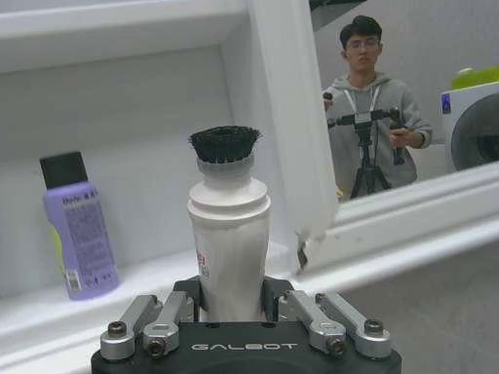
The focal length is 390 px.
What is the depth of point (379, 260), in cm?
33.4
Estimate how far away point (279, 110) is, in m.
0.295
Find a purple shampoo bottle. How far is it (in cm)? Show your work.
Location: (79, 228)
Opposite edges: (59, 155), (96, 297)
Apparent span = √((96 - 59)² + (297 - 155)²) = 147 px
Actual span ≈ 12.0 cm
Distance = focal length · actual span / apparent span = 390 · 12.0 / 147 = 31.8 cm
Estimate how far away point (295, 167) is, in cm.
30.4
